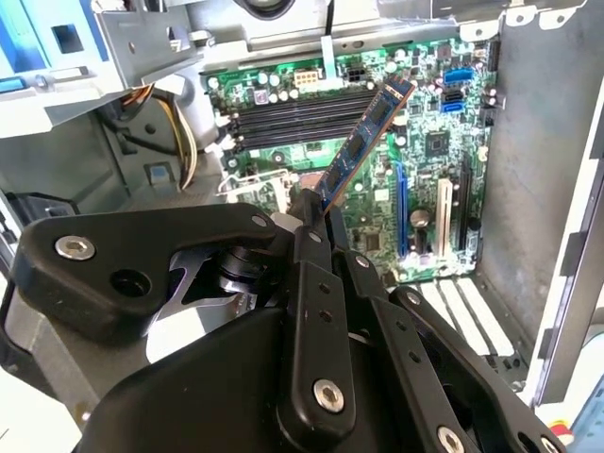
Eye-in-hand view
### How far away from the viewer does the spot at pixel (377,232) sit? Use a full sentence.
In this image, the depth of the spot at pixel (377,232) is roughly 38.9 cm.

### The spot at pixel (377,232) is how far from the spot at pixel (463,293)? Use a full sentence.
The actual distance between the spot at pixel (463,293) and the spot at pixel (377,232) is close to 11.5 cm.

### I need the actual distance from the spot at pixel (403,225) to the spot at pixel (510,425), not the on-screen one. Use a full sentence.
The spot at pixel (403,225) and the spot at pixel (510,425) are 31.1 cm apart.

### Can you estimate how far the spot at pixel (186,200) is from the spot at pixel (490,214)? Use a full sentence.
The 3D distance between the spot at pixel (490,214) and the spot at pixel (186,200) comes to 29.0 cm.

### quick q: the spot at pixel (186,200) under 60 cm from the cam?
Yes

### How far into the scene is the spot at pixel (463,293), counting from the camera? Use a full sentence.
From where the picture was taken, the spot at pixel (463,293) is about 39.8 cm away.

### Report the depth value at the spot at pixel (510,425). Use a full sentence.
The z-distance from the camera to the spot at pixel (510,425) is 7.8 cm.

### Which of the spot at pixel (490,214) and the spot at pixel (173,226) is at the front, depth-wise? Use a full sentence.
Between the spot at pixel (490,214) and the spot at pixel (173,226), the one more in the foreground is the spot at pixel (173,226).

